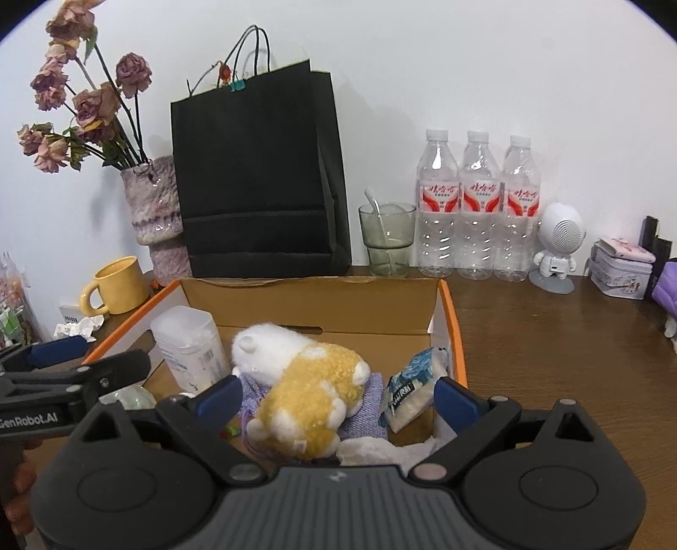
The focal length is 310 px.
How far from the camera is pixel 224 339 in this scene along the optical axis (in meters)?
0.378

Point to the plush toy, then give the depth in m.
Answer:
(308,380), 0.208 m

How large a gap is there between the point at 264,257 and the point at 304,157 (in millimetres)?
162

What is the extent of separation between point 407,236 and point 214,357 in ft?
1.039

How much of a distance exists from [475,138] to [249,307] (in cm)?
38.7

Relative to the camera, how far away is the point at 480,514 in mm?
41

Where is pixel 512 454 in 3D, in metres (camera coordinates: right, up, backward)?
(0.038, -0.033, -0.057)

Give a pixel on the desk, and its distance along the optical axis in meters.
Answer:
(550, 339), 0.319 meters

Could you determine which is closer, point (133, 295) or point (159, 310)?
point (159, 310)

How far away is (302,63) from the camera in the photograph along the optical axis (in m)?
0.298

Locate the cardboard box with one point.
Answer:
(459, 360)

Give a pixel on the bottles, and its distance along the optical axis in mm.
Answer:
[478, 211], 406 mm

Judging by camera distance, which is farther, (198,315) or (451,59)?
(451,59)

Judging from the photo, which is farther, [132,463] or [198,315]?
[198,315]

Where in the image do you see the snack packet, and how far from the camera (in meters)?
(408,393), 0.222 meters

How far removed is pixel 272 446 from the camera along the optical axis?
0.606ft

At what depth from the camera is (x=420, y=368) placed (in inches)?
8.78

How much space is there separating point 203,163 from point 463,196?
386 mm

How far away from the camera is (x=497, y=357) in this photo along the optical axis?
30.6 cm

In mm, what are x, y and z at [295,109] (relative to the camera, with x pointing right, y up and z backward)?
(-56, 245, -337)

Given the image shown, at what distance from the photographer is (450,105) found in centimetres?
38.3

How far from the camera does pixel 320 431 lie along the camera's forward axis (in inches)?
7.33
